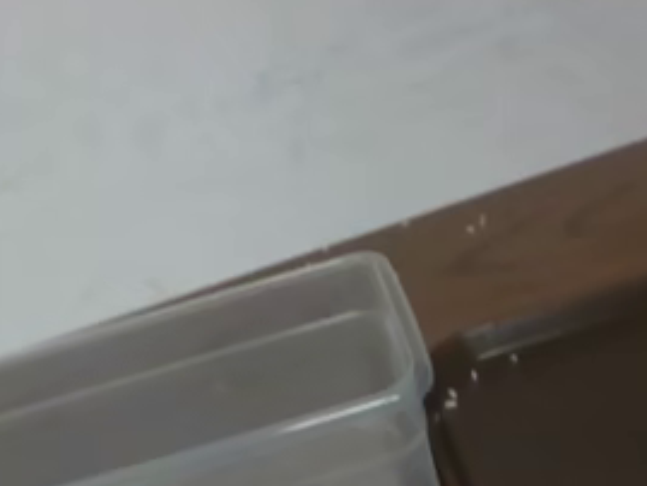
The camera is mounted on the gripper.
Taking 200 cm as the threshold, is point (x=287, y=261) beyond it from the camera? Answer yes or no.
Answer: No
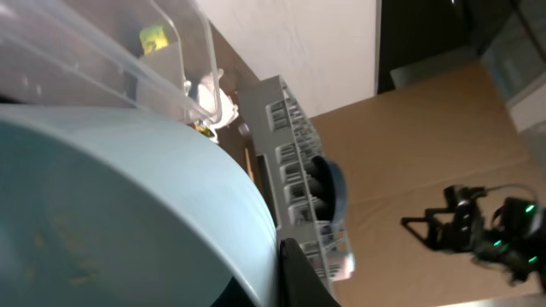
Taking 5 cm as the threshold, is point (x=58, y=204) beyond it from the camera? Answer yes or no.
Answer: Yes
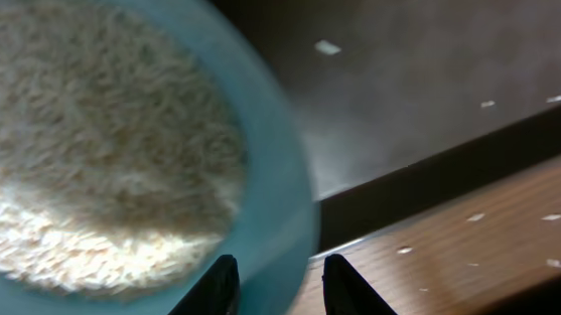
Taking 30 cm as the threshold, is point (x=394, y=246) beyond it from the camera? Answer yes or no.
Answer: No
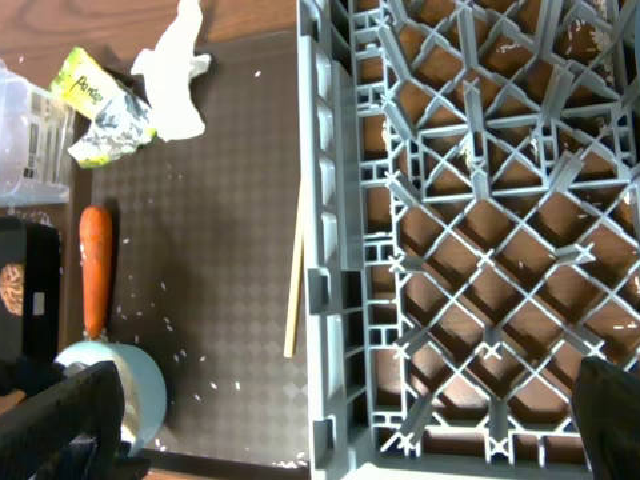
Taking 20 cm as the threshold, is point (x=300, y=202) beyond it from the camera? Answer yes or no.
Answer: Yes
